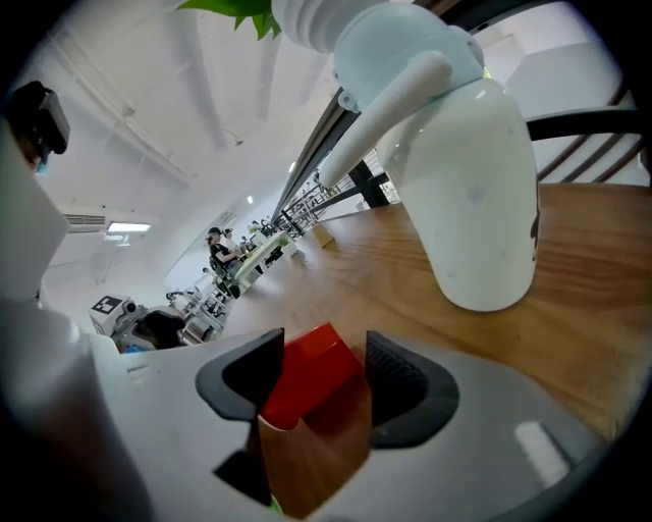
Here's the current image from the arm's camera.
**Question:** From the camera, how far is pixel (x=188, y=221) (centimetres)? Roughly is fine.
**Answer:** 356 cm

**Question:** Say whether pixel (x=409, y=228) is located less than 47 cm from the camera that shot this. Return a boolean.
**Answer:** true

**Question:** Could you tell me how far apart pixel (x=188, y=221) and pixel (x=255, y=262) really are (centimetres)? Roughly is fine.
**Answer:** 370 cm

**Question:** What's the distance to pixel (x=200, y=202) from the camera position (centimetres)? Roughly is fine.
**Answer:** 356 cm

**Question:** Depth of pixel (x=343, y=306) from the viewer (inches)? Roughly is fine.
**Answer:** 8 in

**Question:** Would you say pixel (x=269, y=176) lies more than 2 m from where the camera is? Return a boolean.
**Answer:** true

